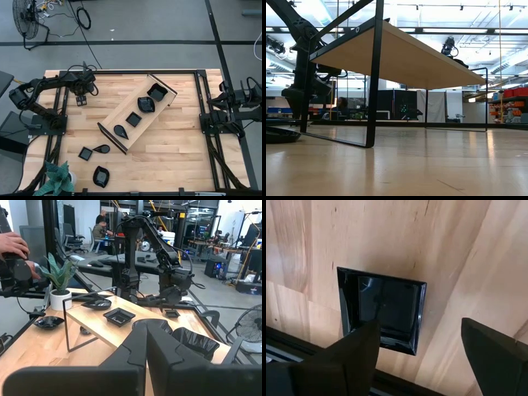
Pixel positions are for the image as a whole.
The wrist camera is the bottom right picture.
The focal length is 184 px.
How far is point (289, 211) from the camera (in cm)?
13.1
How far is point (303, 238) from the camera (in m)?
0.14
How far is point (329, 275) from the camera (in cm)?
14.8
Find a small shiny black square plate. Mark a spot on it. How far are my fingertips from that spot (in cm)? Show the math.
Where the fingertips would meet: at (423, 328), depth ≈ 11.0 cm
Small shiny black square plate: at (380, 315), depth ≈ 14.0 cm
Forward = object depth - fingertip depth = 14.0 - 11.0 = 3.0 cm
Right of the fingertips ≈ -2.9 cm
Down from the fingertips ≈ -0.4 cm
Straight-line distance = √(forward² + right² + down²) = √(3.0² + (-2.9)² + (-0.4)²) = 4.2 cm
